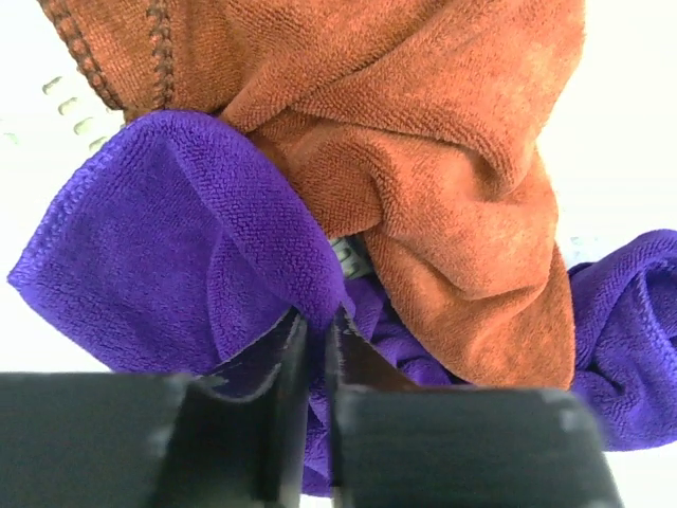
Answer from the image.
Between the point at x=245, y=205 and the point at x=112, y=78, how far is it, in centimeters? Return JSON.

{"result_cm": 5.2}

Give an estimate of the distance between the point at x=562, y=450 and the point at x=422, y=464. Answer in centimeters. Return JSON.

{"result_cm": 1.0}

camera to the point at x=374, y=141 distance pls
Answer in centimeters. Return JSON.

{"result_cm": 11.8}

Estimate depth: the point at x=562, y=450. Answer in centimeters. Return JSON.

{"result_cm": 3.0}

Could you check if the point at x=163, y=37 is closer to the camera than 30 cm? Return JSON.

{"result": true}

